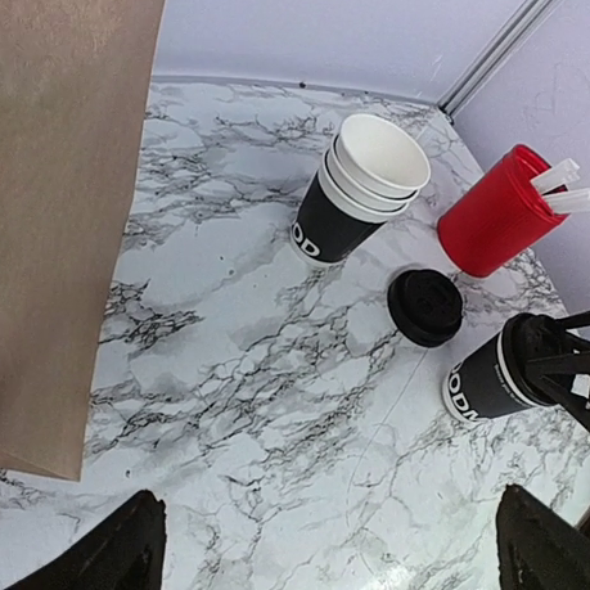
**Question:** If detections are sorted by top-left-origin y in descending order, which comes first, the cup or the black lid?
A) the cup B) the black lid
**Answer:** B) the black lid

**Question:** If the items were listed from top to bottom as they appear in the image, would the black lid come before the cup?
A) yes B) no
**Answer:** B) no

